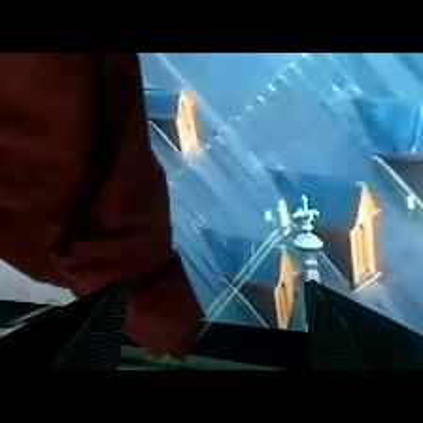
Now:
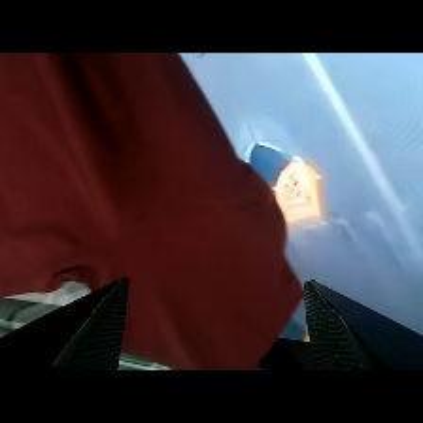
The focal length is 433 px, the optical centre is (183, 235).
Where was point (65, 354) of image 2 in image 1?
on the gripper
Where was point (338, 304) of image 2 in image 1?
on the gripper
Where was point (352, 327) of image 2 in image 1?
on the gripper
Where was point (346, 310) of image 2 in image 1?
on the gripper
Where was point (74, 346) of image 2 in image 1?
on the gripper
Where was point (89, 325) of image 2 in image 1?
on the gripper
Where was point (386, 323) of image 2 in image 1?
on the gripper
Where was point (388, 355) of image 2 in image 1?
on the gripper
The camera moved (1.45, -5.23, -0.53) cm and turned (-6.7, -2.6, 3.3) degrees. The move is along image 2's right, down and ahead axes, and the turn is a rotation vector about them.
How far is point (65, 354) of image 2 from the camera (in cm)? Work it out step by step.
Same point in image 1: it moves with the camera, so can't triangulate
Estimated depth ≈ 12.6 cm
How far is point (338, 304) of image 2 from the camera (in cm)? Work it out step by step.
Same point in image 1: it moves with the camera, so can't triangulate
Estimated depth ≈ 15.0 cm
